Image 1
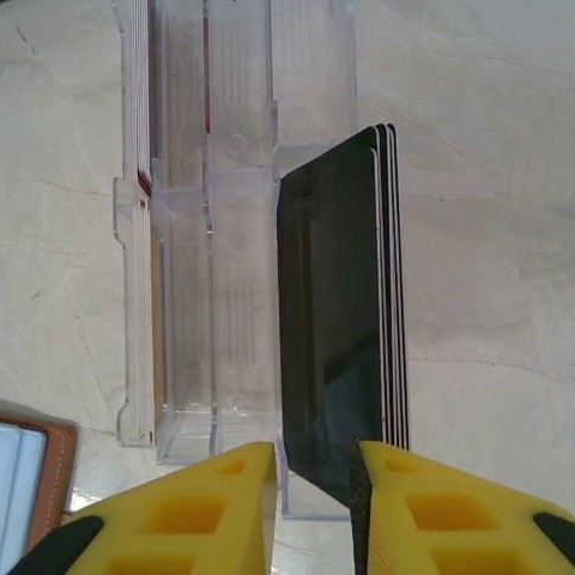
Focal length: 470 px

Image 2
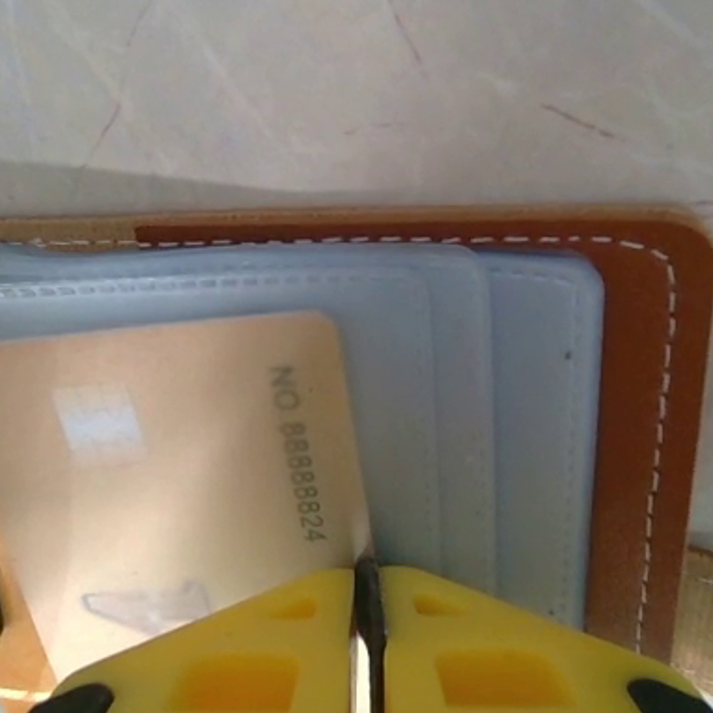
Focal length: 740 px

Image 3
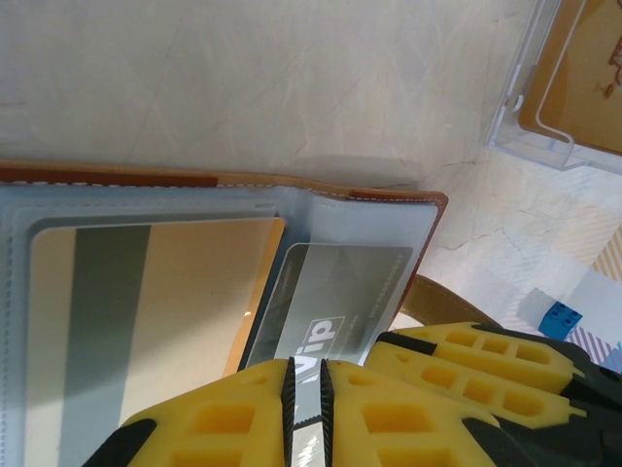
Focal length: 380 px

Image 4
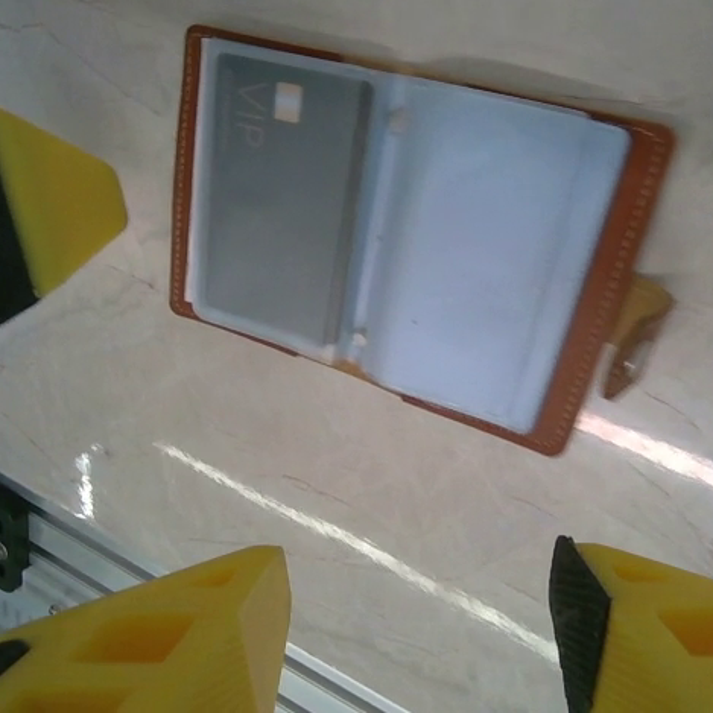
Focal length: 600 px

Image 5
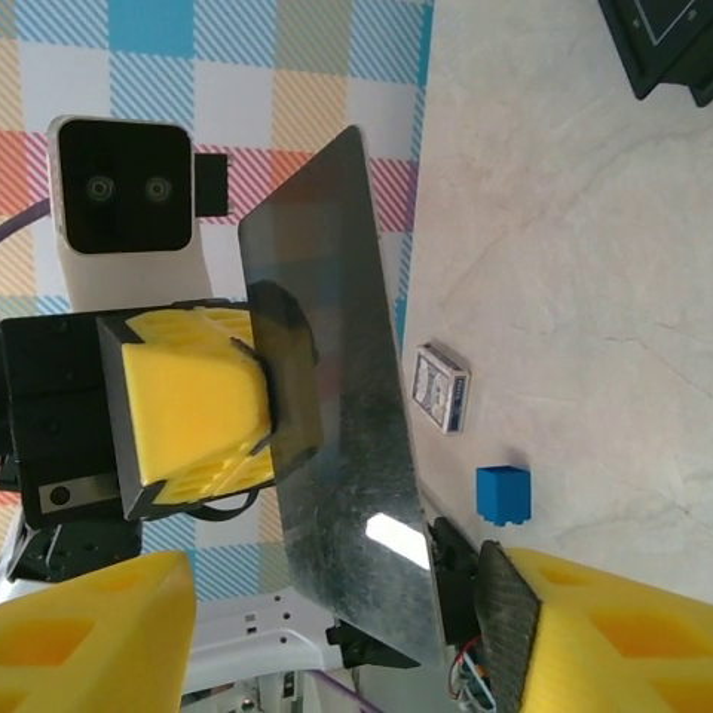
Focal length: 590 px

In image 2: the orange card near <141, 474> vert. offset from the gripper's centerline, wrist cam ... up 2.0 cm
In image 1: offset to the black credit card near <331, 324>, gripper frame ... right 0.4 cm, up 1.3 cm, forward 3.3 cm
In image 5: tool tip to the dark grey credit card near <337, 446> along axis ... 1.9 cm
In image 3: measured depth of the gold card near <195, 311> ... 9.3 cm
